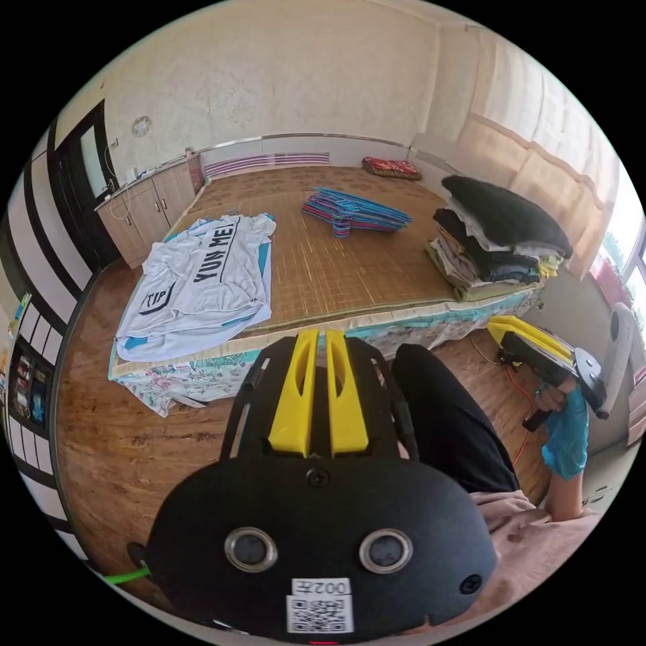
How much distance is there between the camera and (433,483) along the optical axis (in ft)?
0.132

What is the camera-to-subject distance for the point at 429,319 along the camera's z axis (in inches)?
20.38

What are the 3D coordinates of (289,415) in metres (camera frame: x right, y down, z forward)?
(-0.014, 0.035, 0.069)

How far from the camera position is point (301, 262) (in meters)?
0.591

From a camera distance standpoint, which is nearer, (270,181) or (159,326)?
(159,326)

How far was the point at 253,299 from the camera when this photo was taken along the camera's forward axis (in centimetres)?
46.6

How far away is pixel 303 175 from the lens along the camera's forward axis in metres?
1.276

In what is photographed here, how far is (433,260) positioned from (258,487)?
81.8 centimetres

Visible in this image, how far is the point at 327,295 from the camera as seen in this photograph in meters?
0.510

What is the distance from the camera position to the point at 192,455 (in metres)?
0.657

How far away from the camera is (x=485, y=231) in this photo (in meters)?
0.377

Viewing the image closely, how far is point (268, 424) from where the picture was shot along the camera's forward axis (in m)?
0.066

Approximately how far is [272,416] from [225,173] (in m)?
2.181

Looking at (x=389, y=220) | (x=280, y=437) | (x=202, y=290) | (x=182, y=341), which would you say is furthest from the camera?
(x=389, y=220)

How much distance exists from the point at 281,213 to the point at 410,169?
1674 millimetres

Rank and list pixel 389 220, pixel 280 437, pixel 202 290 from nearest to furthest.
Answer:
pixel 280 437 < pixel 202 290 < pixel 389 220

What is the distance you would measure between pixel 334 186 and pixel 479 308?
1176 mm

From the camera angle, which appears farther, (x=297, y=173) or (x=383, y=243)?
(x=297, y=173)

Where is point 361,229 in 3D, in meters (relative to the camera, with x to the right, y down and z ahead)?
(0.156, -0.419, 0.746)

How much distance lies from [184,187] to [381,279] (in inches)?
69.45

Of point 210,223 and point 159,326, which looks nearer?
point 159,326

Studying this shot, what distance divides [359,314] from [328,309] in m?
0.081

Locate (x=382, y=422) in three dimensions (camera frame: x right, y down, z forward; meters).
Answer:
(0.022, 0.036, 0.066)
